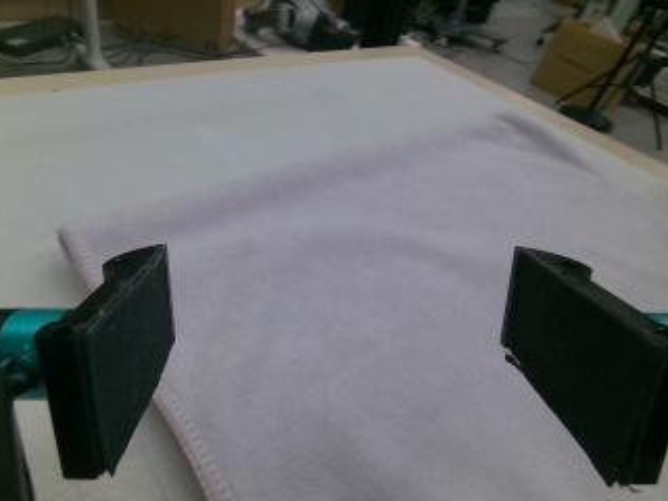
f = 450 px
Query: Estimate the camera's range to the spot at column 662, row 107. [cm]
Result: Approx. 290.3 cm.
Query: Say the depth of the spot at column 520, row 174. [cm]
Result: Approx. 35.5 cm.
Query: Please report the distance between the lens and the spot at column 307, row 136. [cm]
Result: Approx. 32.5 cm.
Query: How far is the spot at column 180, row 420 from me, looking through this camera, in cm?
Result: Approx. 14.3 cm.
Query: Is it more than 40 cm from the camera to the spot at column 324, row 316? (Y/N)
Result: N.
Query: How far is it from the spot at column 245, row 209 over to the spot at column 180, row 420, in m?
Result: Approx. 0.128 m.
